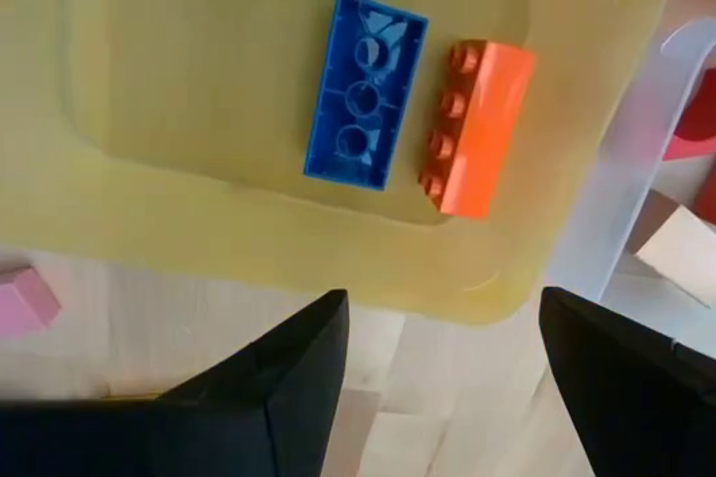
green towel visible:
NO
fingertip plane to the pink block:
6 centimetres
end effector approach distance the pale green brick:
Not visible
